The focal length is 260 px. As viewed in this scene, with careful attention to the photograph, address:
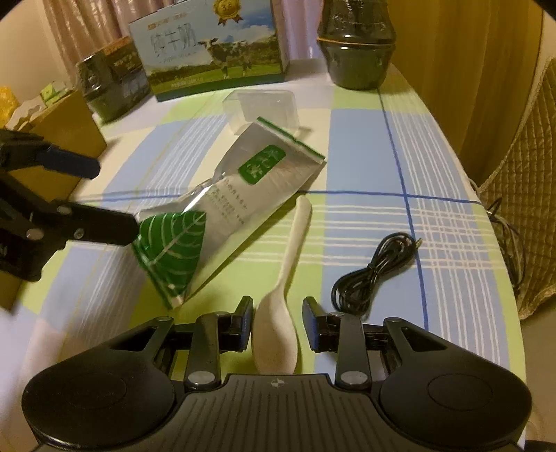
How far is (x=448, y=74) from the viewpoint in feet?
1.424

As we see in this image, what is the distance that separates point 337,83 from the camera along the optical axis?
36.3 cm

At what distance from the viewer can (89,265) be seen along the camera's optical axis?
22.2cm

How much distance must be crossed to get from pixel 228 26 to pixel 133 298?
0.423 m

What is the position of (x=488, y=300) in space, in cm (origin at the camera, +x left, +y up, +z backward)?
(-16.1, -4.6, -14.7)

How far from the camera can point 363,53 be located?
28.8cm

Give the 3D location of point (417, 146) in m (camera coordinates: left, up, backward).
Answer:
(-0.163, 0.109, -0.257)

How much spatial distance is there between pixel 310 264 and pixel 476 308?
0.134 metres

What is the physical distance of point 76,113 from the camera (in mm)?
288

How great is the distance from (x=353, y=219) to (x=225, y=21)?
386mm

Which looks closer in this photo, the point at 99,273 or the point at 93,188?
the point at 99,273

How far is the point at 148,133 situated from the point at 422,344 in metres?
0.447

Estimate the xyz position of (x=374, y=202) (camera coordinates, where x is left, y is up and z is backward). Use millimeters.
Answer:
(-86, 34, -217)

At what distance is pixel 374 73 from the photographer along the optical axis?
0.324 meters

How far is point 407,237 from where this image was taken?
0.182 meters

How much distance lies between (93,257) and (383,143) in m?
0.345

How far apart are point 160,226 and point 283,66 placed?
371 mm

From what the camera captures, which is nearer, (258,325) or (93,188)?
(258,325)

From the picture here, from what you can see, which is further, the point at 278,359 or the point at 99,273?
the point at 99,273

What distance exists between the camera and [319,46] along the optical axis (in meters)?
0.326

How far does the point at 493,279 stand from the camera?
15.5 centimetres

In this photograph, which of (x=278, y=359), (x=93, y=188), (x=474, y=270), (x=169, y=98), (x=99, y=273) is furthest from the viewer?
(x=169, y=98)

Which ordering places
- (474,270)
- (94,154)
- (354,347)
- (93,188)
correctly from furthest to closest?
(94,154) > (93,188) > (474,270) > (354,347)
